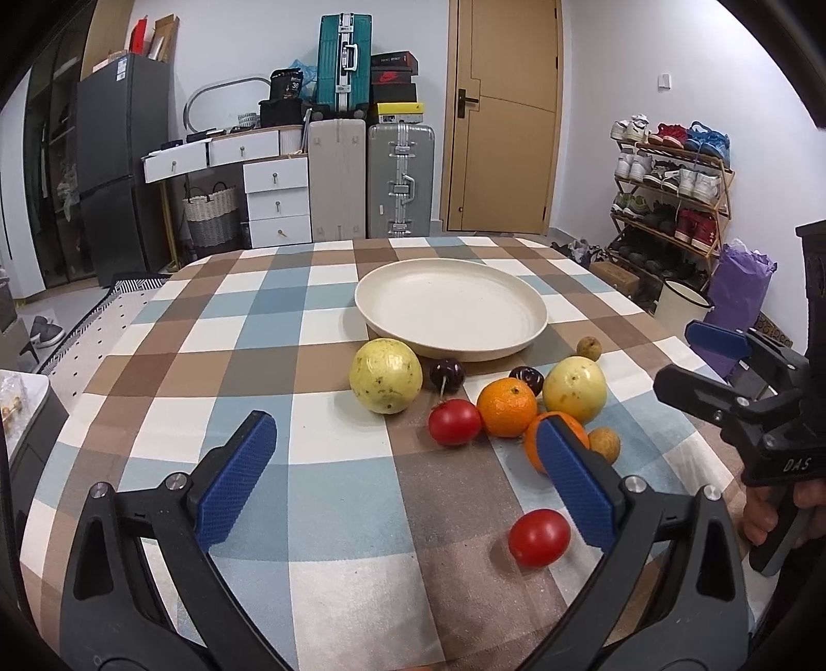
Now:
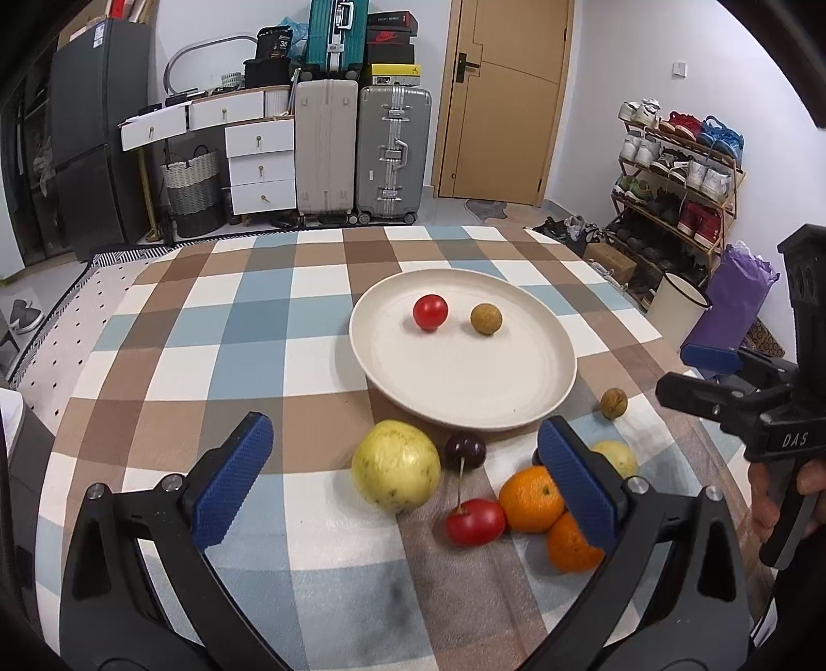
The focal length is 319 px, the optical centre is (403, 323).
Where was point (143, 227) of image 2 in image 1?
[165, 258]
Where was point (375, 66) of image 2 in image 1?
[380, 105]
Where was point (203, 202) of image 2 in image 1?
[222, 235]
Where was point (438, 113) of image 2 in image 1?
[442, 148]
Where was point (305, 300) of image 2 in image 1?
[320, 286]
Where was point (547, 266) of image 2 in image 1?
[534, 262]
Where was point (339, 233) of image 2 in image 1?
[350, 243]
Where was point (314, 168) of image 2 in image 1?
[327, 204]
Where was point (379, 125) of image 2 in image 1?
[387, 161]
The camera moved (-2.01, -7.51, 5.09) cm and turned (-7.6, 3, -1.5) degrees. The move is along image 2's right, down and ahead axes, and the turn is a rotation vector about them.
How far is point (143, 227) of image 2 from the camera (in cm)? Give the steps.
Same point in image 1: (165, 258)
Lens distortion: too large to triangulate
Depth ≈ 134.8 cm
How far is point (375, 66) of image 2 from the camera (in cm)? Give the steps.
Same point in image 1: (380, 105)
Lens distortion: too large to triangulate
Depth ≈ 117.4 cm
